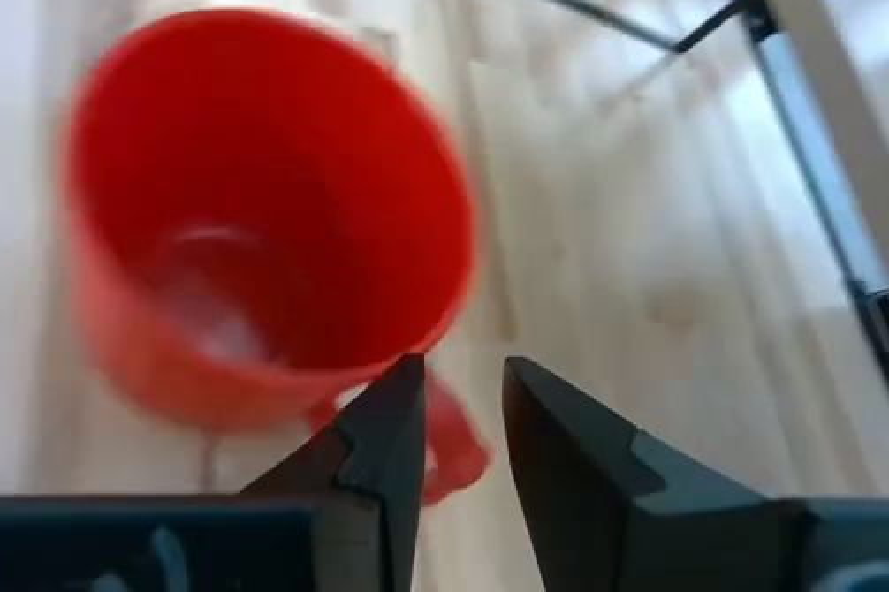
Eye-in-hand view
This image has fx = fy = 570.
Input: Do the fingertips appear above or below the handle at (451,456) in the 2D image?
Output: In the 2D image, the fingertips are above the handle at (451,456).
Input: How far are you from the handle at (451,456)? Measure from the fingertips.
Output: My estimate: 25 mm.
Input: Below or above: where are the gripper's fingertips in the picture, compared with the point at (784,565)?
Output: In the picture, the gripper's fingertips are above the point at (784,565).
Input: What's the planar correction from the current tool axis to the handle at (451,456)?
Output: Move 2 mm left and 24 mm down.
